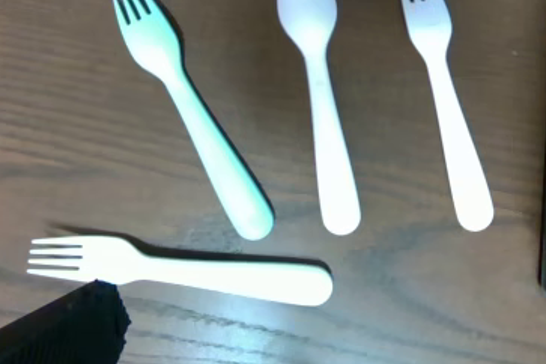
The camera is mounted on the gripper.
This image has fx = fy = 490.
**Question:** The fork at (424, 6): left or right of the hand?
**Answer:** Right, I think.

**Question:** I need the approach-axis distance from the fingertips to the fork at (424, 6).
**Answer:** 218 millimetres along the approach axis.

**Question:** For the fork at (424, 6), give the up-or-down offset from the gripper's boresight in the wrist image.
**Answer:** Roughly 15 millimetres up.

